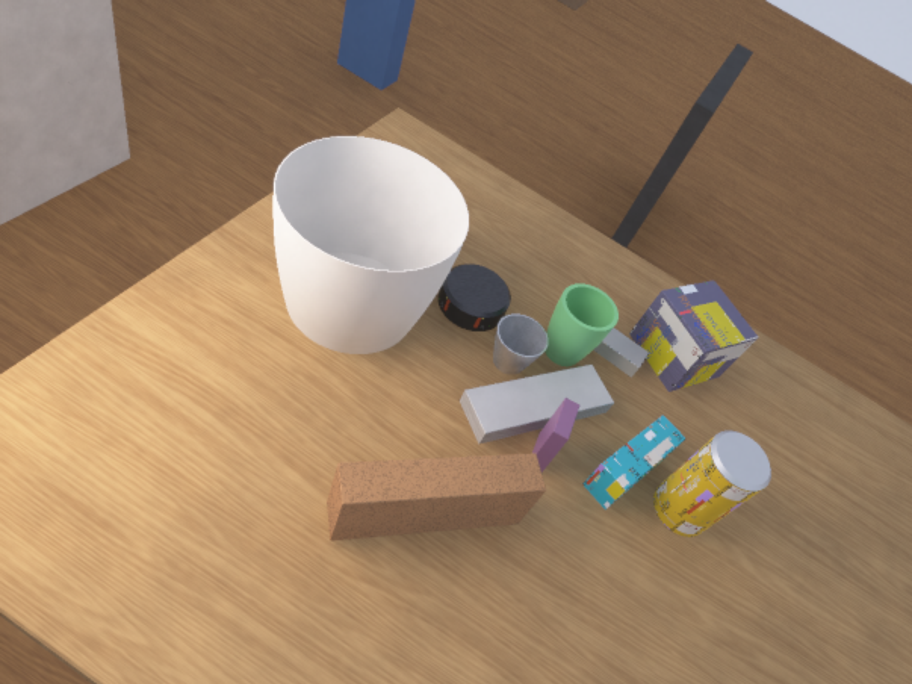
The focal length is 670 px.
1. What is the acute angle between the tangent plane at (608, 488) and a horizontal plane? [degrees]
90°
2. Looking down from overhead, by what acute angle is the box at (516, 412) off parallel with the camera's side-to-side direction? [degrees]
23°
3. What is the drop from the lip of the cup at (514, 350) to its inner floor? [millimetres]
49 millimetres
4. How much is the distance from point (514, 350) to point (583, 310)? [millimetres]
96 millimetres
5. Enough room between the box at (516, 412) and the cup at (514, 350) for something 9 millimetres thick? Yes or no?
yes
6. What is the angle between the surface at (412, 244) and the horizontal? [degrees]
80°
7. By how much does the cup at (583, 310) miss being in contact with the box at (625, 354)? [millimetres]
6 millimetres
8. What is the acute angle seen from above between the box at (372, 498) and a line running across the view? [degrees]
11°
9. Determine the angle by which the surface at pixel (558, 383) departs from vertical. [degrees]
90°
